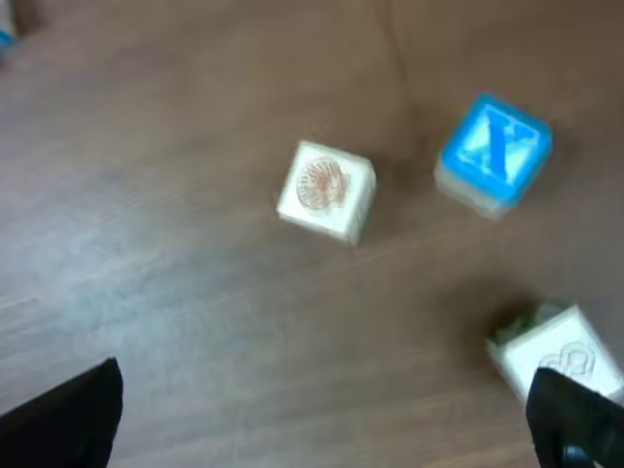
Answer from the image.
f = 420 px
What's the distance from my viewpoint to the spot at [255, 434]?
The z-distance from the camera to the spot at [255, 434] is 19.0 cm.
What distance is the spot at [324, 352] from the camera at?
The spot at [324, 352] sits 18.6 cm from the camera.
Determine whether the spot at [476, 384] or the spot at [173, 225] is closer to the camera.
When the spot at [476, 384] and the spot at [173, 225] are compared by distance to the camera, the closer is the spot at [476, 384].
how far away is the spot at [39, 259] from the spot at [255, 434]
The spot at [39, 259] lies at a distance from the spot at [255, 434] of about 14.4 cm.
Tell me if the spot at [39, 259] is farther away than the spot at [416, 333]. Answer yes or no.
Yes
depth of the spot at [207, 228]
In camera coordinates, the spot at [207, 228] has a depth of 20.4 cm.
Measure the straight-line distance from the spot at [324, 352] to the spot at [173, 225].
The distance of the spot at [324, 352] from the spot at [173, 225] is about 9.5 cm.
